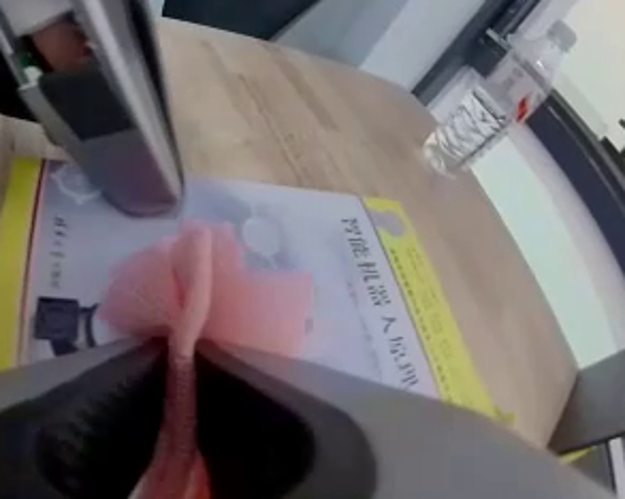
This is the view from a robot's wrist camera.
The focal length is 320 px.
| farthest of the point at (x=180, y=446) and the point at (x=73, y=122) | the point at (x=180, y=446) |
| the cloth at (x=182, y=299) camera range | 111 mm |
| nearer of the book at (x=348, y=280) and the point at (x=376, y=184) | the book at (x=348, y=280) |
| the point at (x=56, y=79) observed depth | 54 mm |
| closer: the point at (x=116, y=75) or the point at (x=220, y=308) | the point at (x=116, y=75) |
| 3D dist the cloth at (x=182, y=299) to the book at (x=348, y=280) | 102 mm |
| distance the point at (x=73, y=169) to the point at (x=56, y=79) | 71 mm |
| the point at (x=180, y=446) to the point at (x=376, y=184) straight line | 260 mm |
